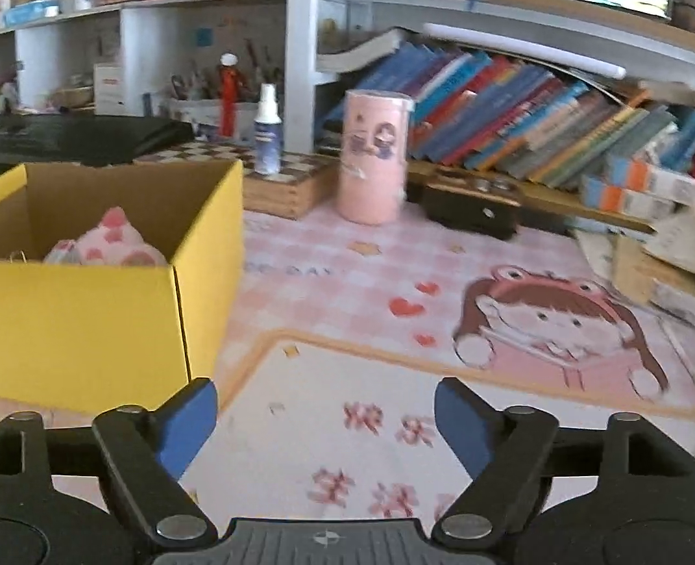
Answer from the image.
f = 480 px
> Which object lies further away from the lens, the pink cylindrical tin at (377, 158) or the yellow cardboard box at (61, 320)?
The pink cylindrical tin
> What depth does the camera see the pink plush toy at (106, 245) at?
0.364 m
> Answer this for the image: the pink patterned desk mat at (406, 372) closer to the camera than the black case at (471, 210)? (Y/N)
Y
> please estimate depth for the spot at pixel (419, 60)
0.688 m
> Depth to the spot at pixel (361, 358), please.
0.372 m
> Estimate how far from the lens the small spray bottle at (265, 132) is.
0.586 m
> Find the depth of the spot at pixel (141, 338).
0.252 m
